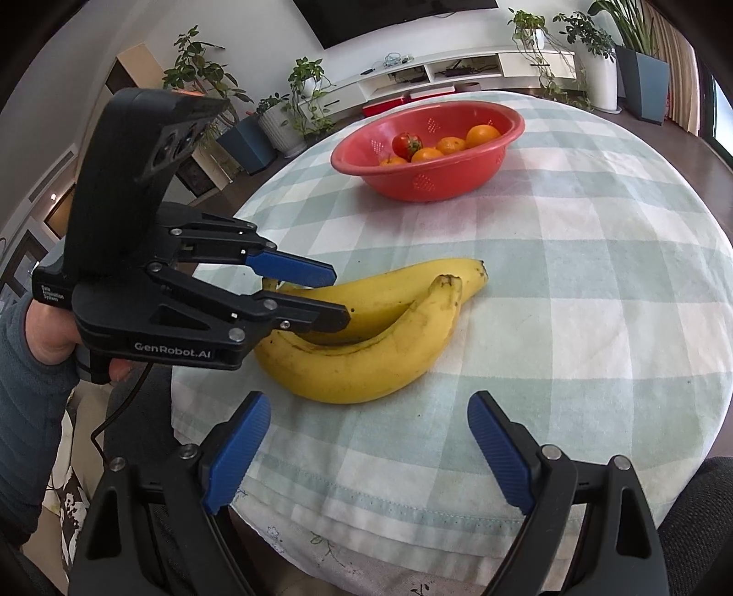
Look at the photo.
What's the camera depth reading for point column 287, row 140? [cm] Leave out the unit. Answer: 191.6
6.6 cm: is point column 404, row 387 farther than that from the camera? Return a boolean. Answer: True
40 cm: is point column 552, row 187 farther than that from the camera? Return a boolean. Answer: False
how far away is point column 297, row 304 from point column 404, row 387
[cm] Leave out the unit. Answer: 7.6
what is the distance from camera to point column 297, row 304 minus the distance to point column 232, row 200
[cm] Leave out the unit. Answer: -197.3
